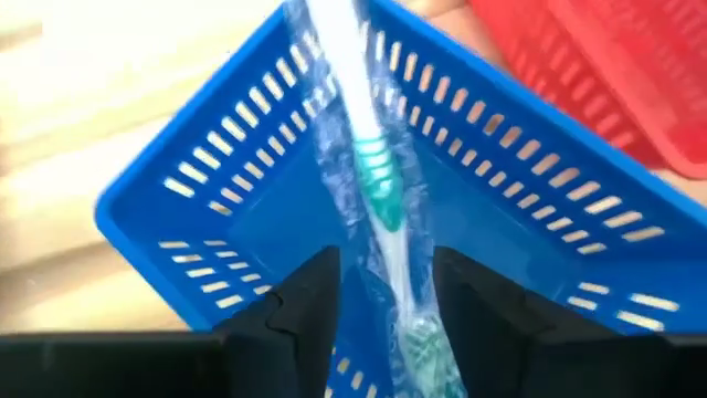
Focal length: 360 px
how far left-right is the toothbrush at pixel (369, 189) relative to the hand
Use mm. No need to be exact. Just the number. Positive means right.
Answer: -6
Tell me how far into the scene the toothbrush at pixel (369, 189) sits, measured from the camera. Use mm. No need to be exact. Just the number.
Answer: 103
Give the distance from the end effector fingertips to the blue basket at pixel (210, 221). Use mm. No need to be exact. Just the number.
Answer: 79
Vertical offset of the toothbrush at pixel (369, 189) w.r.t. gripper axis, end-effector frame. Use mm. No need to be exact. Just the number. Use signs: + is down.
Answer: -24
